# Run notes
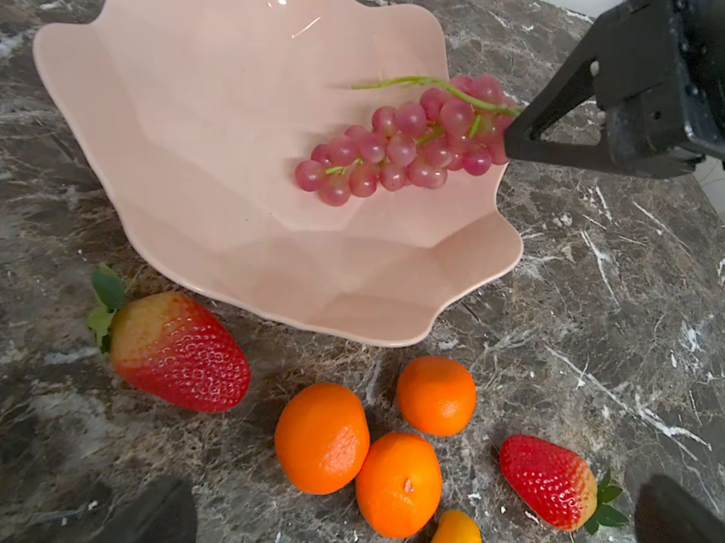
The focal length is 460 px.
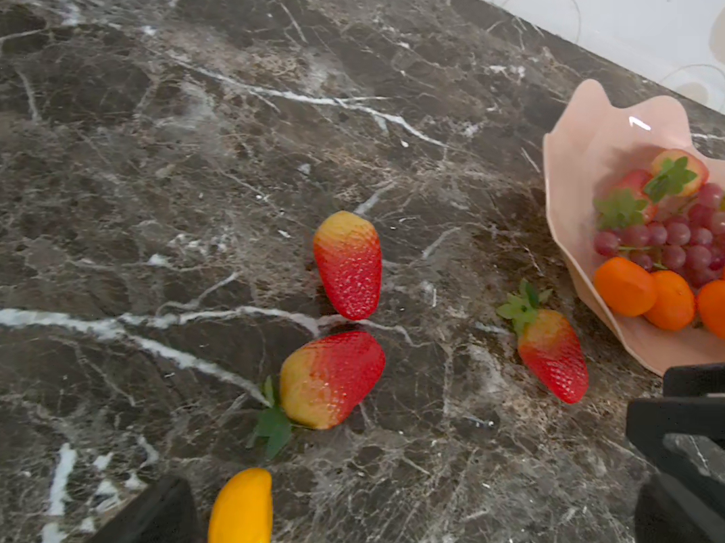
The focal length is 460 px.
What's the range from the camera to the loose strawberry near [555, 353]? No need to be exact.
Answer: About 282 mm
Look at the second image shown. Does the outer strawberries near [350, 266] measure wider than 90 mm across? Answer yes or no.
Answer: No
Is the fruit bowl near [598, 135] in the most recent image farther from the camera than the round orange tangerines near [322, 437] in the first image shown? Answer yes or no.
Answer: Yes
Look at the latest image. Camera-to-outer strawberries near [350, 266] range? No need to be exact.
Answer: About 258 mm
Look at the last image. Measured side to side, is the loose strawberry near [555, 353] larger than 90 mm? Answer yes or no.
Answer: No
